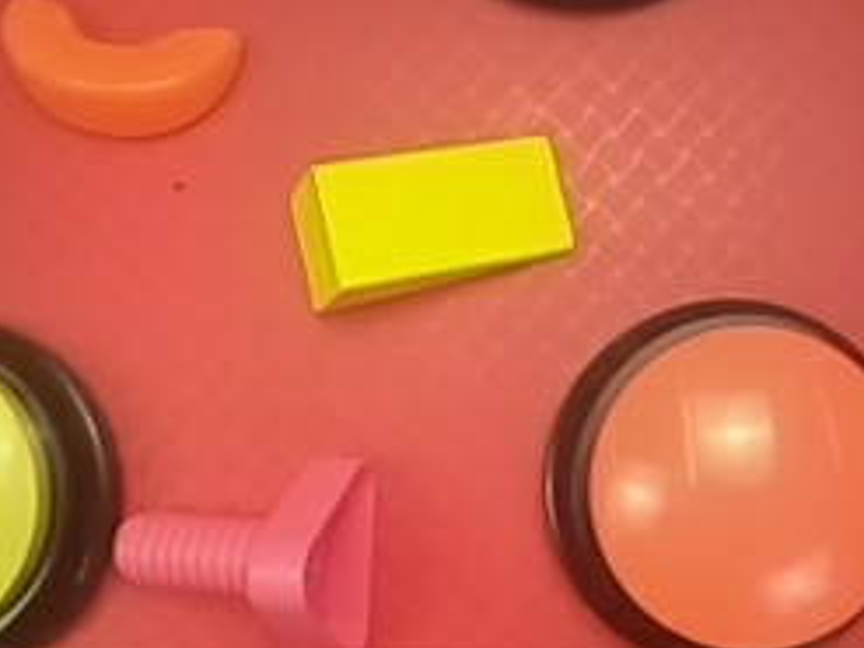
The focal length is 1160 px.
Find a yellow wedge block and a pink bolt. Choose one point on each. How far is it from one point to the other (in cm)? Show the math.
Yellow wedge block: pixel (432, 225), depth ≈ 27.1 cm
Pink bolt: pixel (274, 555), depth ≈ 24.6 cm
Offset across the image ≈ 8.1 cm
Depth offset = 27.1 - 24.6 = 2.5 cm
Distance = sqrt(offset across the image^2 + depth offset^2) = sqrt(8.1^2 + 2.5^2) = 8.5 cm
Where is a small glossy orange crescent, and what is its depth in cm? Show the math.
Location: (117, 68)
Opposite edges: (4, 51), (224, 94)
Apparent size = sqrt((224 - 4)^2 + (94 - 51)^2) = 224 px
Actual size ≈ 5.4 cm
Depth = focal length * actual size / apparent size = 1160 * 5.4 / 224 = 28.0 cm
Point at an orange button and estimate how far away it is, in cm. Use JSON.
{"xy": [739, 488], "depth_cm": 25.3}
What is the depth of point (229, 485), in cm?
28.3
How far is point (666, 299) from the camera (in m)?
0.284
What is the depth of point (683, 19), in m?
0.287
